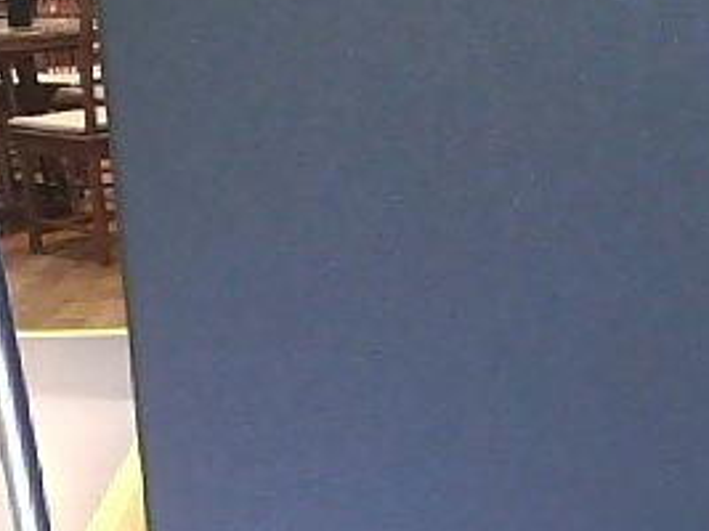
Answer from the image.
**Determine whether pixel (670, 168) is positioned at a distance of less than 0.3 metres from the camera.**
No.

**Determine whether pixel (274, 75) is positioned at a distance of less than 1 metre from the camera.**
Yes.

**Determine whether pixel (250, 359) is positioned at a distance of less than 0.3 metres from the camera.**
No.

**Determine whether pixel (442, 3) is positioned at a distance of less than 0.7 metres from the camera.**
Yes.

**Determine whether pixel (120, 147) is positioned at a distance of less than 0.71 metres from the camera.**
Yes.

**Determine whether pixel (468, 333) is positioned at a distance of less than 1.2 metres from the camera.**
Yes.

